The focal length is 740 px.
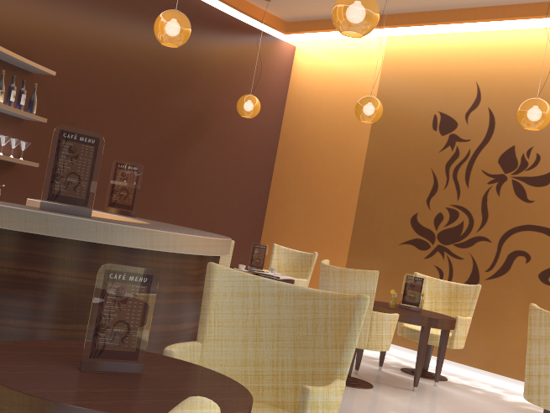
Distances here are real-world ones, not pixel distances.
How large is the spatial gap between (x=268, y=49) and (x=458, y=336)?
15.7ft

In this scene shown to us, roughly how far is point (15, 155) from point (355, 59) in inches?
191

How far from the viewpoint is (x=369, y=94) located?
966 cm

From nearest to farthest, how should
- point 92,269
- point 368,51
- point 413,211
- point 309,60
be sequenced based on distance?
1. point 92,269
2. point 413,211
3. point 368,51
4. point 309,60

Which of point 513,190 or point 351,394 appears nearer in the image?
point 351,394

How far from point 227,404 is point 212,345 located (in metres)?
1.01

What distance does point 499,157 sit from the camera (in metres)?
8.40

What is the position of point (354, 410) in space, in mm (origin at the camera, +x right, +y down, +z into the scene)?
(582, 1496, 5468)

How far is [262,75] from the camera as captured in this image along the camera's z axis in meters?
10.2

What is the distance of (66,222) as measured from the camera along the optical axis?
3.27m

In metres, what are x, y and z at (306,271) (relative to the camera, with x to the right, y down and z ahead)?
(0.39, 0.79, 9.11)

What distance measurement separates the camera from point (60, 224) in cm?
326

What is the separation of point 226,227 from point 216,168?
84cm

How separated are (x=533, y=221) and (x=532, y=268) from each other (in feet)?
1.64

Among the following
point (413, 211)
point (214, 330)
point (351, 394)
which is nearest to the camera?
point (214, 330)

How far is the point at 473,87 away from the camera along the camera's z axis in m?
8.73

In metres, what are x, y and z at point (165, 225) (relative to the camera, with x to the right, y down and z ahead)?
(-0.72, 0.13, 4.90)

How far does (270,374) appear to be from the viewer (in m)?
3.21

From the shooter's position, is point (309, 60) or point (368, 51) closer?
point (368, 51)

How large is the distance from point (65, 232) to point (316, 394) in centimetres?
136

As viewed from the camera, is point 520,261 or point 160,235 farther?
point 520,261

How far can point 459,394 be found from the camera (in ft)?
23.0

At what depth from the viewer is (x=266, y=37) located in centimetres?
1015
